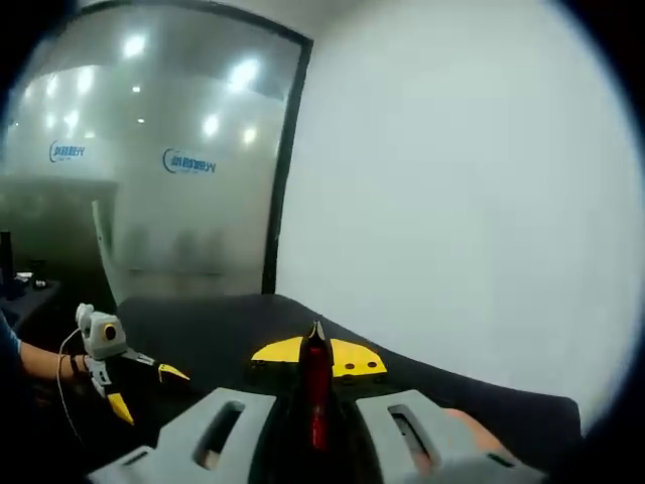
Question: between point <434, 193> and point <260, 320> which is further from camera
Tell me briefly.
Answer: Given point <434, 193> and point <260, 320>, the farther one from the lens is point <260, 320>.

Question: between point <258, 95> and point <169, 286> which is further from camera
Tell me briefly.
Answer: Given point <258, 95> and point <169, 286>, the farther one from the lens is point <258, 95>.

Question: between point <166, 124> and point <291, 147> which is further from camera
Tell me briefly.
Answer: Given point <166, 124> and point <291, 147>, the farther one from the lens is point <291, 147>.

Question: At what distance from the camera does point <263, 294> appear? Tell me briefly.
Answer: The range from the camera to point <263, 294> is 0.907m.

